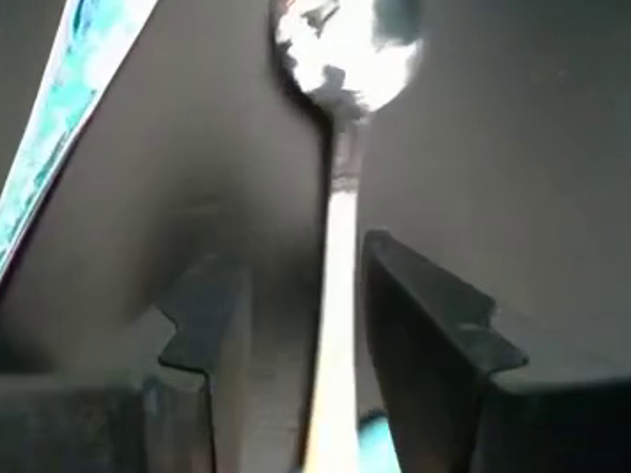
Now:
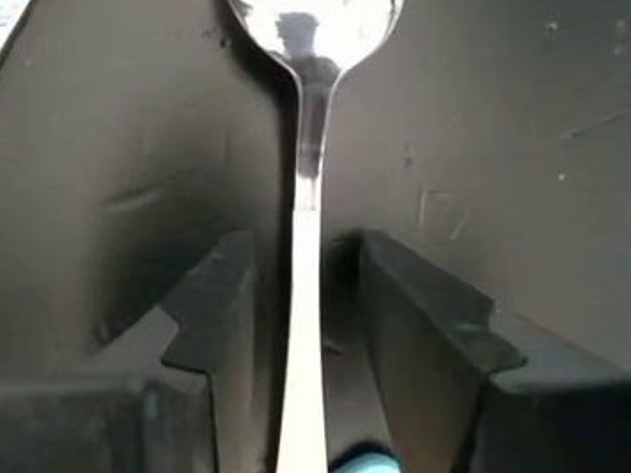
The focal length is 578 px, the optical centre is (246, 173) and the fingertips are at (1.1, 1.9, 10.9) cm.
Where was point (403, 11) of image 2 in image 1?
[424, 58]
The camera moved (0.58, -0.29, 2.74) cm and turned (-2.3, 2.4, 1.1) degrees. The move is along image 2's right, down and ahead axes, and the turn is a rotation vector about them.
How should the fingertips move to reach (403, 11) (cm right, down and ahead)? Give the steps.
Match in image 1: (424, 58)
Lens distortion: small
Without the rotation = (424, 58) rotated by (2.3, -2.4, -1.1) degrees = (397, 32)
Shift in y = 32 - 11 = 21 px
Pixels from centre = 32 - 173 = -141 px
Depth = (focal length * move down - pixels from centre * move ahead) / shift = (578 * (-0.29) - (-141) * 2.74) / 21 = (-167.62 - (-386.34)) / 21 = 218.72 / 21 = 10.4 cm
Right of the camera = (x - centre x) * depth / focal length = (403 - 246) * 10.4 / 578 = 2.8 cm
Down from the camera = (y - centre y) * depth / focal length = (11 - 173) * 10.4 / 578 = -2.9 cm
Offset = (right, down, depth) - fingertips = (2.8, -2.9, 10.4) - (1.1, 1.9, 10.9) = (1.7, -4.8, -0.5) cm
Would closing now pinch that exact spot? no
